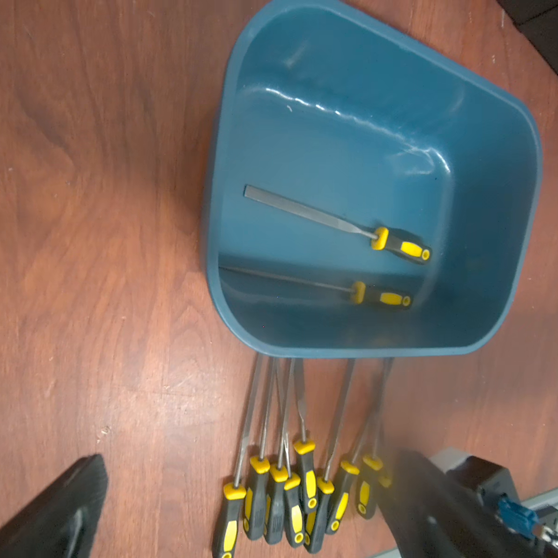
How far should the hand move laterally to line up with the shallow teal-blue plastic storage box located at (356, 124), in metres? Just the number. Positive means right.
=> +0.079
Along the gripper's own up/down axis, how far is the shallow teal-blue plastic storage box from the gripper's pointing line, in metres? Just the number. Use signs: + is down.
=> -0.082
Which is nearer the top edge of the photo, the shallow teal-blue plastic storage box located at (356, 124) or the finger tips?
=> The shallow teal-blue plastic storage box located at (356, 124)
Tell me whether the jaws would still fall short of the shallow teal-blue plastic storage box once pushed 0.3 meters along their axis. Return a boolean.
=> False
